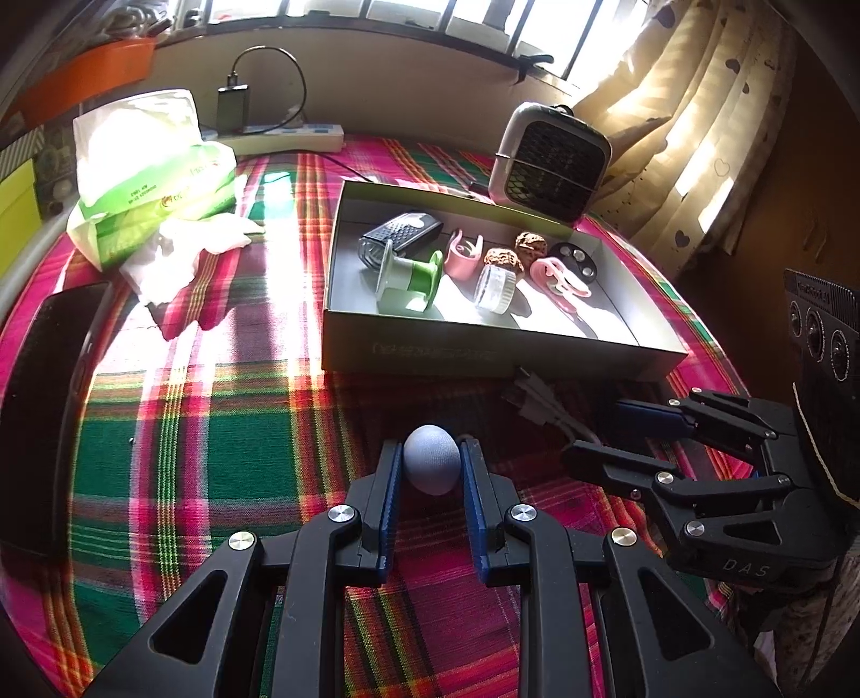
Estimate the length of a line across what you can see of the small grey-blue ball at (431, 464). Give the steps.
True span ≈ 2.6 cm
Edges: (428, 424), (435, 496)
Span in pixels = √((435 - 428)² + (496 - 424)²) = 72 px
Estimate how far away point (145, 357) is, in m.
0.119
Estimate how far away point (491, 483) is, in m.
0.092
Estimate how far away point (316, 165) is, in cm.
29.8
